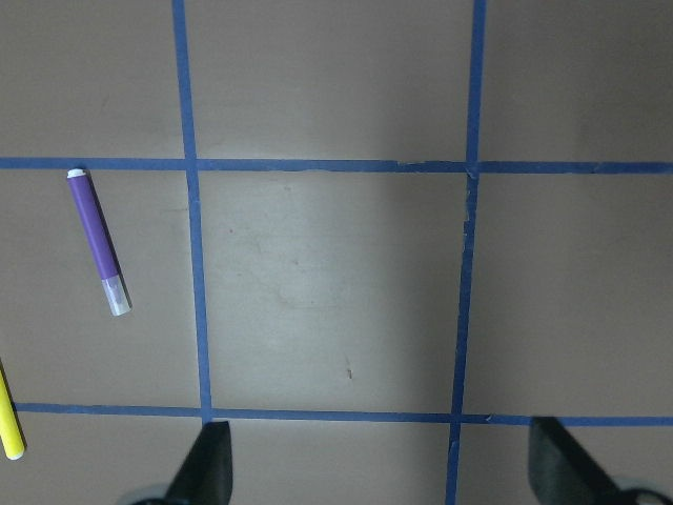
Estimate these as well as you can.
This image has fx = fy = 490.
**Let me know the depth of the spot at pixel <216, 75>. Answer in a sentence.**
The distance between the lens and the spot at pixel <216, 75> is 40.3cm.

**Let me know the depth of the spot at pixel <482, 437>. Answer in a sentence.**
The distance between the lens and the spot at pixel <482, 437> is 47.6cm.

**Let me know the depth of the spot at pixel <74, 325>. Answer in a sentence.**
The distance between the lens and the spot at pixel <74, 325> is 45.9cm.

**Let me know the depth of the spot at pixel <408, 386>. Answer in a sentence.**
The distance between the lens and the spot at pixel <408, 386> is 46.5cm.

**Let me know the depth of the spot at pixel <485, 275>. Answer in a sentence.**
The distance between the lens and the spot at pixel <485, 275> is 43.7cm.

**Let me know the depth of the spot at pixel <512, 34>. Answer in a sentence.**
The distance between the lens and the spot at pixel <512, 34> is 38.9cm.

